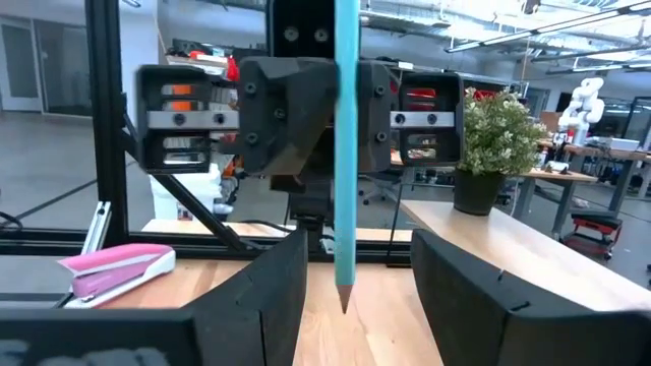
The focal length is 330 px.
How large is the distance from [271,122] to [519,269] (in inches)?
14.72

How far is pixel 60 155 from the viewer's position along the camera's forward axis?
377.0cm

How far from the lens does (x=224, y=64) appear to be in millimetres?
2379

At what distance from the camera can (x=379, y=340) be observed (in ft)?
1.517

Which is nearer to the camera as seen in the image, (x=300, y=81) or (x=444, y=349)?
(x=444, y=349)

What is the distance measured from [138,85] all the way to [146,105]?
0.010 metres

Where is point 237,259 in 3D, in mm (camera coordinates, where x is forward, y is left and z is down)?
(629, 171, 144)

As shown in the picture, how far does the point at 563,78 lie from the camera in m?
4.834

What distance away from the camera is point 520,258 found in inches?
16.87

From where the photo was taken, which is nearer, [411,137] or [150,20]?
[411,137]

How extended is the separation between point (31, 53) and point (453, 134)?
219.82 inches

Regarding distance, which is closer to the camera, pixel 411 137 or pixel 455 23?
pixel 411 137

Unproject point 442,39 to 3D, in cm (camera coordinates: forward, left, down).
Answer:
(486.4, -172.6, -216.3)

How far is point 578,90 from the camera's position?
273.6 cm

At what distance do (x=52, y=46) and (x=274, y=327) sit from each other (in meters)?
5.549

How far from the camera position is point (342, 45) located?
0.343 feet

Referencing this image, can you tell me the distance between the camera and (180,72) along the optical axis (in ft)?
0.577
